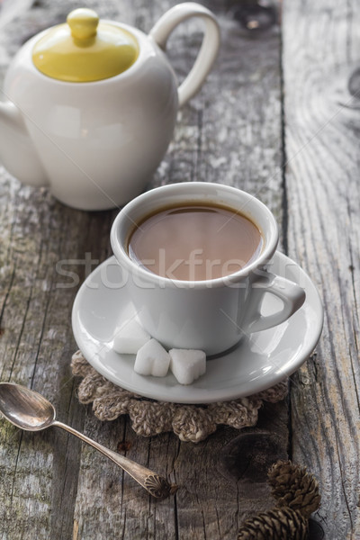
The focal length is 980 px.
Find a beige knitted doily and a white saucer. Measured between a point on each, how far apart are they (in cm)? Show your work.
Beige knitted doily: pixel (166, 412), depth ≈ 59.1 cm
White saucer: pixel (220, 371), depth ≈ 59.4 cm
Gap in the image plane ≈ 4.1 cm
Depth gap = 59.4 − 59.1 = 0.3 cm
Distance = √(gap in the image plane² + depth gap²) = √(4.1² + 0.3²) = 4.1 cm
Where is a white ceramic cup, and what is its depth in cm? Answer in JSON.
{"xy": [204, 299], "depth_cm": 57.1}
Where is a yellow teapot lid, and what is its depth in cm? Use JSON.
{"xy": [85, 49], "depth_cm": 69.2}
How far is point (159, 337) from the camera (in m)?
0.607
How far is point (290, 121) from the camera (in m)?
0.837
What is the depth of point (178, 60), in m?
0.905
